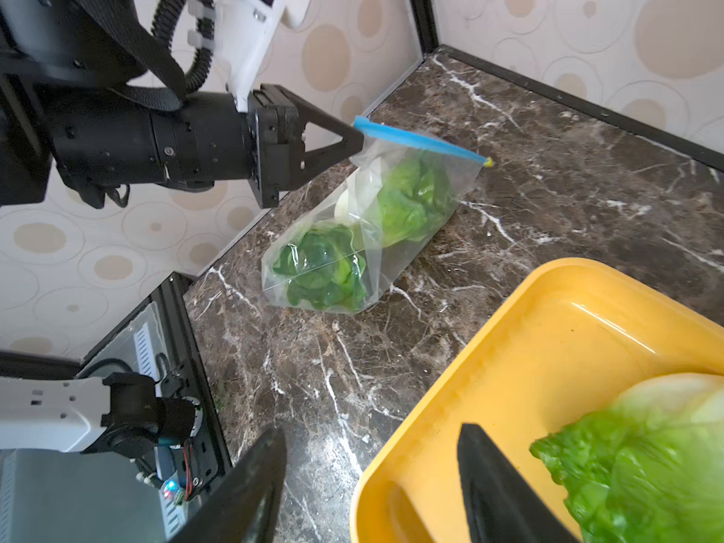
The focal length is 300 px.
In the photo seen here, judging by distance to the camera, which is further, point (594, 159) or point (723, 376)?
point (594, 159)

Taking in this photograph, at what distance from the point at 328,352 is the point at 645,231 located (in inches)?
16.81

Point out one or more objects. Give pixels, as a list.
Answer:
- zip bag (361,245)

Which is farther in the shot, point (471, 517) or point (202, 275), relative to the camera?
point (202, 275)

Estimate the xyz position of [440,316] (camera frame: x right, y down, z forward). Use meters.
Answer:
(0.106, 0.057, 0.407)

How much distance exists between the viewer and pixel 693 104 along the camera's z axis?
35.9 centimetres

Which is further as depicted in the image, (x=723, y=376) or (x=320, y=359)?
(x=320, y=359)

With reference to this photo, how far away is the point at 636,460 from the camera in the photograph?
21.2 centimetres

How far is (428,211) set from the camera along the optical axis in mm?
371

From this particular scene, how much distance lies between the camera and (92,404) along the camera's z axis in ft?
1.208

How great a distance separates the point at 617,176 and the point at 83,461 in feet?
3.168

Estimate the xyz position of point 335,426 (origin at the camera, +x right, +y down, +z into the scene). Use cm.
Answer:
(-3.5, 19.3, 40.9)

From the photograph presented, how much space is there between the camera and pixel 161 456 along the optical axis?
19.51 inches

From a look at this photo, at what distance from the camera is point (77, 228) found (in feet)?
1.752

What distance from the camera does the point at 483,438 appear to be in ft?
0.272

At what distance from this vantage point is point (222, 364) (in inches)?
20.80

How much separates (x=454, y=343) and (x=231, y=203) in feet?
1.736

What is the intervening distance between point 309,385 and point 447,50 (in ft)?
2.150
